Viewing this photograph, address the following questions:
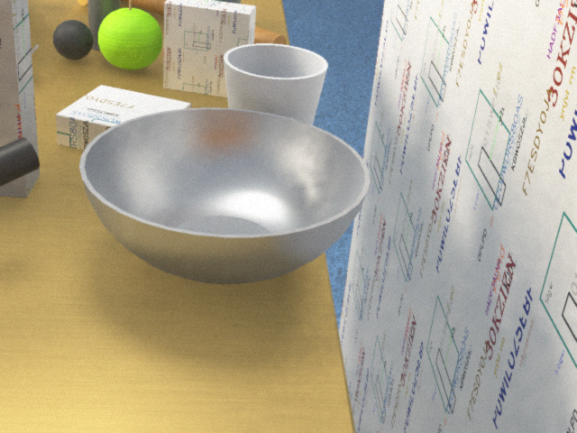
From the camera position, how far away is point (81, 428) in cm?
41.8

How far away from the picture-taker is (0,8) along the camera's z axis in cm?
54.3

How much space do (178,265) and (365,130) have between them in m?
2.21

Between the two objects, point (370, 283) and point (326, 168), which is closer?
point (326, 168)

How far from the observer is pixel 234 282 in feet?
1.67

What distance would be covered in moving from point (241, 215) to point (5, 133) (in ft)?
0.57

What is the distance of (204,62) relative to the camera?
0.80 m

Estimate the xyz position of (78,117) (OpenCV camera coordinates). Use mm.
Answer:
(-167, -79, 675)

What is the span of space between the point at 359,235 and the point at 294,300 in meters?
0.76

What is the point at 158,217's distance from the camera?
588 mm

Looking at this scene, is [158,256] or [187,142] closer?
[158,256]

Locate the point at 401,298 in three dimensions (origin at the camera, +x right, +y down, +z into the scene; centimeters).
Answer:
(13.0, 9.4, 97.5)

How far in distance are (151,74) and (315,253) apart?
0.41 meters

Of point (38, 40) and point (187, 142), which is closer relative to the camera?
point (187, 142)

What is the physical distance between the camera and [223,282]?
0.51 m

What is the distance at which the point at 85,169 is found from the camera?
524 millimetres

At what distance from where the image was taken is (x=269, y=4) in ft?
3.63
